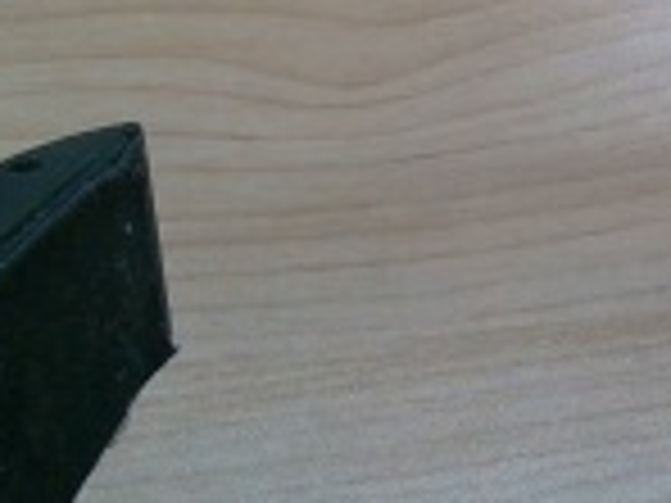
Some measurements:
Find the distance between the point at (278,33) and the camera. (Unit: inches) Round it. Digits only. 8
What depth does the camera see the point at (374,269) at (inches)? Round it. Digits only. 6
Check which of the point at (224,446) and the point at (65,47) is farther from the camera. point at (65,47)
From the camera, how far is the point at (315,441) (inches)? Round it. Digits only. 6
